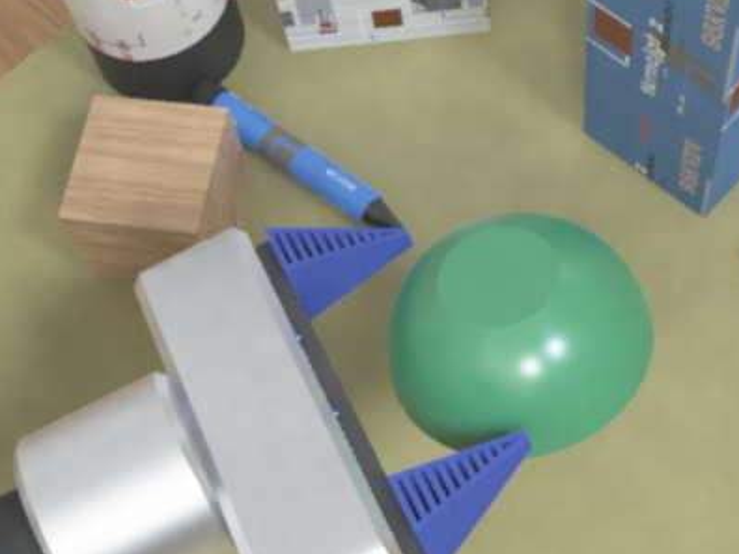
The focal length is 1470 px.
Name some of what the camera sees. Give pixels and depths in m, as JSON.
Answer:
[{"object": "cube", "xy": [152, 183], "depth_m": 0.631}, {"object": "box", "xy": [710, 0], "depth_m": 0.529}, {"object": "marker", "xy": [299, 159], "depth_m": 0.681}]

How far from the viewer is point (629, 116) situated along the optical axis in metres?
0.641

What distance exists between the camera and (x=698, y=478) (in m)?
0.611

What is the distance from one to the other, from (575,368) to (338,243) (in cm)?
10.4

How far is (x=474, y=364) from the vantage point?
462 mm

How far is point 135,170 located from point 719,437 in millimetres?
274

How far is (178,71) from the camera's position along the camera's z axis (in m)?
0.698

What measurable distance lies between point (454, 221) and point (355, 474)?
254 mm

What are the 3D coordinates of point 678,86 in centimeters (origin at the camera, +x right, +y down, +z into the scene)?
(12.5, -7.7, 59.1)

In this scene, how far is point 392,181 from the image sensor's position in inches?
27.11

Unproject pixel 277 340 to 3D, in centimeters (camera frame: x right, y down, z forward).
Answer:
(-3.0, 2.1, 47.7)

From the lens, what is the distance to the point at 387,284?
2.186 feet

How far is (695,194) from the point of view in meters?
0.650

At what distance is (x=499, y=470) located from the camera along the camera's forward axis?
0.449 meters
